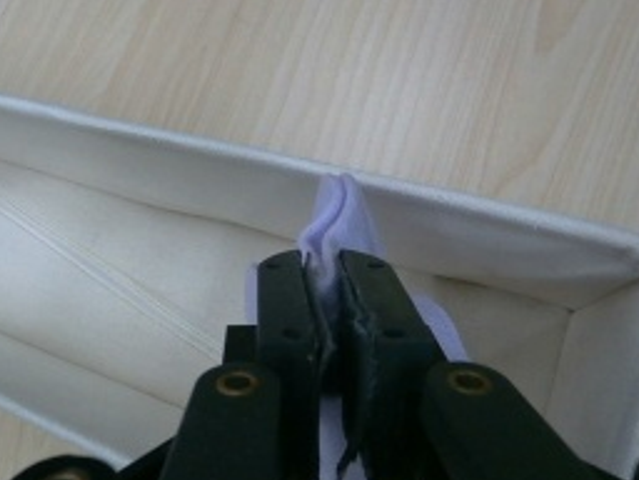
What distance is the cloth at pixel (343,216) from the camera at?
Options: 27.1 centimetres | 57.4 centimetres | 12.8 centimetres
12.8 centimetres
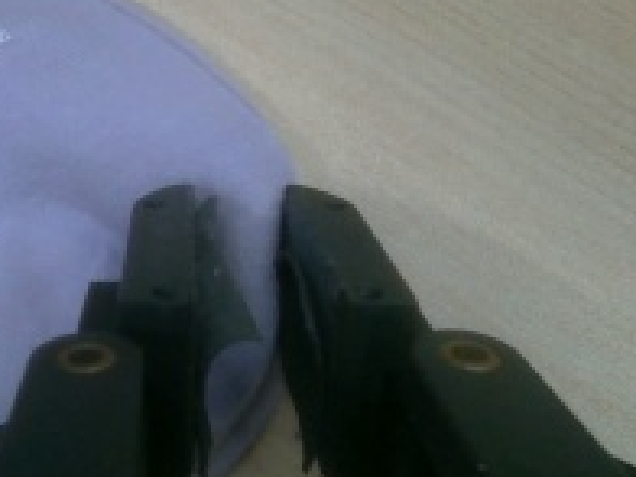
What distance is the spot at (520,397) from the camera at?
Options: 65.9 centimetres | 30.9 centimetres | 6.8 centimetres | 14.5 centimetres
6.8 centimetres
